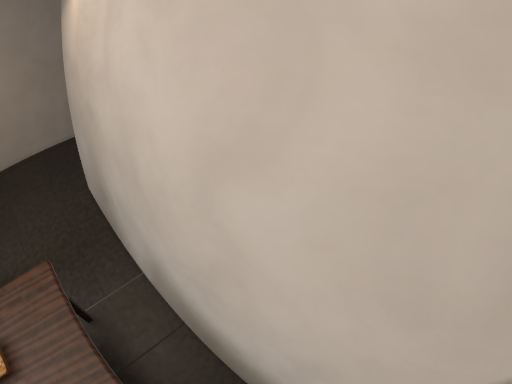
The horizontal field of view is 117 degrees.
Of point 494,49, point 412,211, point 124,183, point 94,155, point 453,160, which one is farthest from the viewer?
point 94,155

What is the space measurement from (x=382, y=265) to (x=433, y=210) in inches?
4.74

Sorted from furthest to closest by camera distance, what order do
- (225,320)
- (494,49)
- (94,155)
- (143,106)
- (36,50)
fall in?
(36,50) > (94,155) > (225,320) > (143,106) > (494,49)

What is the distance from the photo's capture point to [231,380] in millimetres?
1340

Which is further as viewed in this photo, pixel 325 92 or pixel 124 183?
pixel 124 183

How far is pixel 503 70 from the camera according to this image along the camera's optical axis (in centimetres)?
13.2

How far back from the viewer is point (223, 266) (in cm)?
66.9

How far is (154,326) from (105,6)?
180.7 centimetres

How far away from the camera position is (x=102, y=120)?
0.92 meters

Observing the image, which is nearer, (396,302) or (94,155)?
(396,302)

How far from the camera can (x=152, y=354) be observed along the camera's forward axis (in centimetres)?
132.9

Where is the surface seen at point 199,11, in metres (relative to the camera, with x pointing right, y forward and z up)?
(-0.096, 0.340, 0.306)

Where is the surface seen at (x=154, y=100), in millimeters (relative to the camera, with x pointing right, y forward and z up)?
(-248, 548, 223)

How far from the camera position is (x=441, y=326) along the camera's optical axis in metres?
0.28

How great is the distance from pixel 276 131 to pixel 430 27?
24.8 cm

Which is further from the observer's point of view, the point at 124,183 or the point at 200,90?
the point at 124,183

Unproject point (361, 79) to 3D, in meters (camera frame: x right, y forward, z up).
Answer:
(0.117, 0.242, 0.125)

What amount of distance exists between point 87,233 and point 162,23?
1988 mm

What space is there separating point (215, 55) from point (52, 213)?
92.59 inches

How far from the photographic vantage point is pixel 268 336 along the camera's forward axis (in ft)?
2.30

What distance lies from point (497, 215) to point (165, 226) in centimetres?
90.0

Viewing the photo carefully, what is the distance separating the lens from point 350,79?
0.25m

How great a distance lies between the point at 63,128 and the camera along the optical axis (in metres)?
2.33
